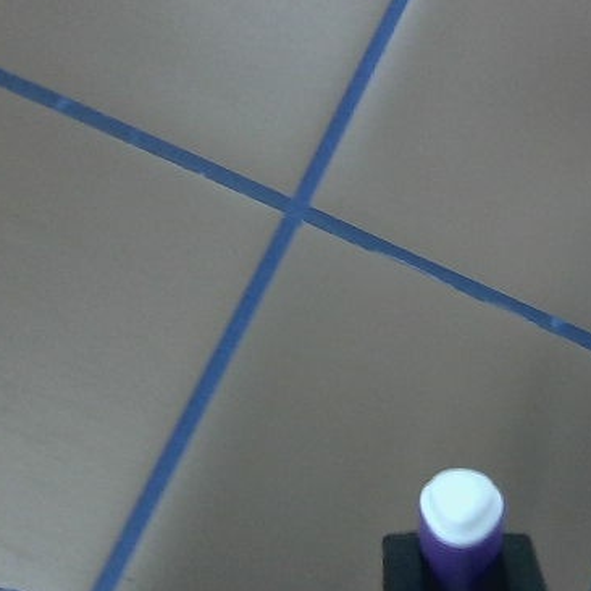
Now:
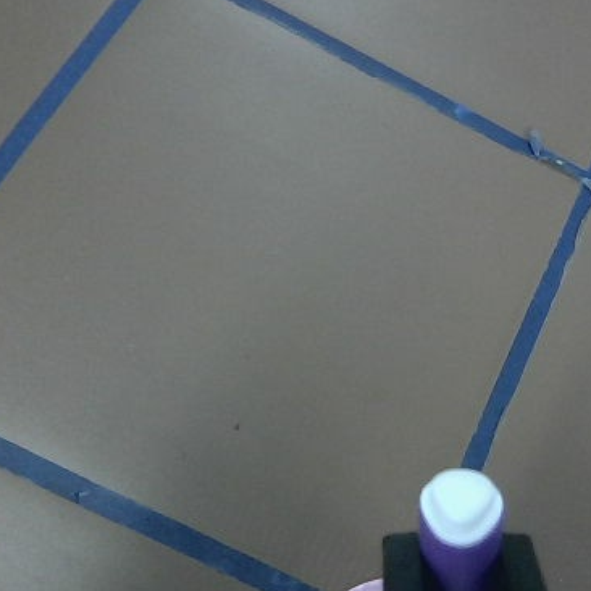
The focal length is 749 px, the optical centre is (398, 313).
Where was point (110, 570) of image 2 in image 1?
out of view
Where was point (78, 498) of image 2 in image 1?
out of view
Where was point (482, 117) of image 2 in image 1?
[574, 326]
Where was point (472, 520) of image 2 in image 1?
moved
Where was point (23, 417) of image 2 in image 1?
out of view
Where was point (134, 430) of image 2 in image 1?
out of view
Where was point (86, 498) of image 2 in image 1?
out of view
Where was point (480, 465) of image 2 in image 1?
out of view
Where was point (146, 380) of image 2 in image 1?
out of view
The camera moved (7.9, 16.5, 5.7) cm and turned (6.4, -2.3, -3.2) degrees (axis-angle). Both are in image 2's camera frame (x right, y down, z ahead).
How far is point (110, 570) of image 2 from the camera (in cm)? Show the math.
In image 1: out of view, so can't triangulate
Estimated depth ≈ 29.1 cm
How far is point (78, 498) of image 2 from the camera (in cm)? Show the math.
In image 1: out of view, so can't triangulate
Estimated depth ≈ 29.7 cm
